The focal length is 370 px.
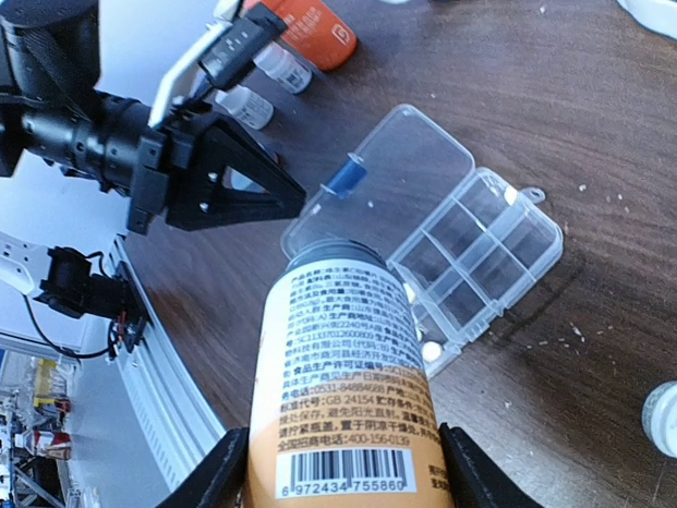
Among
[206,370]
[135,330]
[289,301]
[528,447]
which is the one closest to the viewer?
[289,301]

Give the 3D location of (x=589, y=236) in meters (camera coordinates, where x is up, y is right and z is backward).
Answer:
(0.009, 0.127, -0.157)

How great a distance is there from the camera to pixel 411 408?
0.263 feet

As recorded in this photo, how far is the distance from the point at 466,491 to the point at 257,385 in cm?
5.9

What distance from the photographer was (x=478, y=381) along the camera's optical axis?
0.175 meters

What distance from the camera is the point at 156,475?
339 millimetres

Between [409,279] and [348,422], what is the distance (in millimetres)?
151

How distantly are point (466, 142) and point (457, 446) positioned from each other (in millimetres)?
193

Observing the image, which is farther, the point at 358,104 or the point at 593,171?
the point at 358,104

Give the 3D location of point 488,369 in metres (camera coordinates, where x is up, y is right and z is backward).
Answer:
(-0.059, 0.077, -0.174)

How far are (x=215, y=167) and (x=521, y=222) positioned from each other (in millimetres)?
175

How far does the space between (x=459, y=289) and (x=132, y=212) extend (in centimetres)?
19.0

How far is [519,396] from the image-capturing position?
0.521 feet

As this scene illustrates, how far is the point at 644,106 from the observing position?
0.480 ft

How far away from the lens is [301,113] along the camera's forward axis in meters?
0.348

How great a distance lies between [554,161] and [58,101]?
11.25 inches

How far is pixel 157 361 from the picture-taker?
39.8 centimetres

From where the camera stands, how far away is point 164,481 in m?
0.326

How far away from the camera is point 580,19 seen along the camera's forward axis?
0.596 feet

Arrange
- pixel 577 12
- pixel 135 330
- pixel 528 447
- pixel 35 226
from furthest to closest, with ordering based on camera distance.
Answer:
pixel 35 226, pixel 135 330, pixel 577 12, pixel 528 447

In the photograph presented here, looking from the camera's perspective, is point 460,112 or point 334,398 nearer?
point 334,398

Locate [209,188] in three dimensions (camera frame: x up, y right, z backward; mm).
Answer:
(39, -77, -209)
